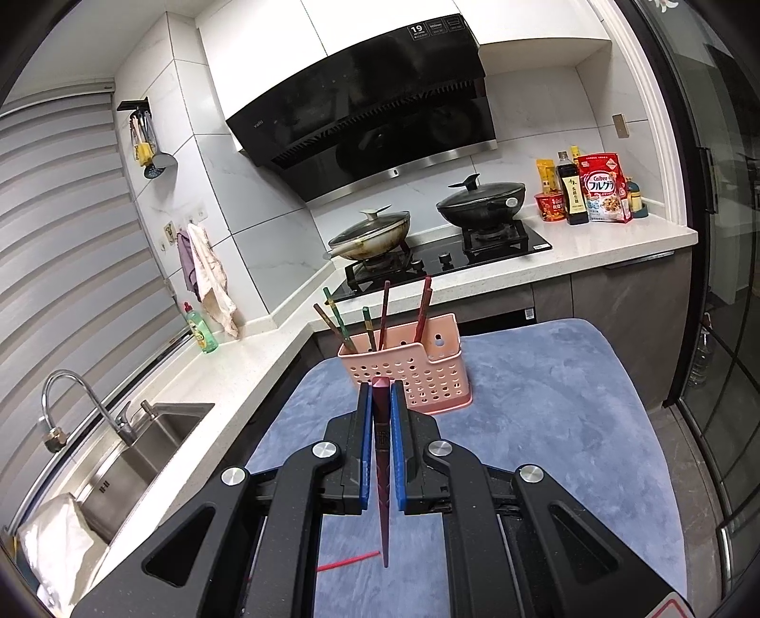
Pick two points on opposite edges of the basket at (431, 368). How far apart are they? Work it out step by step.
Real span ≈ 17.5 cm
Opposite edges: (356, 383), (462, 359)
Span in pixels = √((462 - 356)² + (383 - 359)²) = 109 px
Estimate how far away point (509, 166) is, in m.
1.048
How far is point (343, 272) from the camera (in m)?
1.331
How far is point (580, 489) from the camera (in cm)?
24.9
